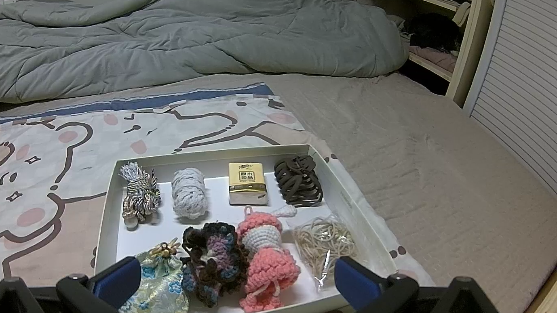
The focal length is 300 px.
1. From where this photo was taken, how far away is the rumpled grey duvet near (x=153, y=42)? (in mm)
808
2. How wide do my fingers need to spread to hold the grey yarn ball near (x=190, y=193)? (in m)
0.05
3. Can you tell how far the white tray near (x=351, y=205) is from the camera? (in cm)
39
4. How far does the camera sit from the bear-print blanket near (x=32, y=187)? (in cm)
43
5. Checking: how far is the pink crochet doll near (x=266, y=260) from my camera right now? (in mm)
296
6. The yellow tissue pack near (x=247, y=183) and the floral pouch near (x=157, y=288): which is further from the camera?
yellow tissue pack
